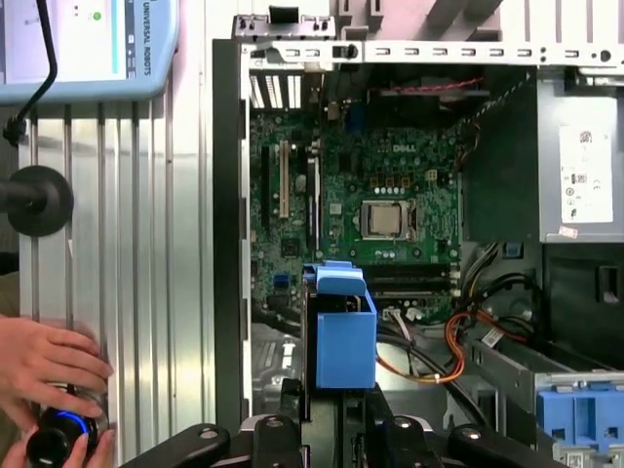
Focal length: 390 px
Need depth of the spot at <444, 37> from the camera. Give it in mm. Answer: about 461 millimetres
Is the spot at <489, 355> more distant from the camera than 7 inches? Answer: yes
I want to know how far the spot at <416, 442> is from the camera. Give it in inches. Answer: about 3.9 inches
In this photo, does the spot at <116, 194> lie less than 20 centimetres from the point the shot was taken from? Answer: no
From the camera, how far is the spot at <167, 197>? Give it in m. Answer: about 0.456 metres
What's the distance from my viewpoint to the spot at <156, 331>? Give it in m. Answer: about 0.455 metres
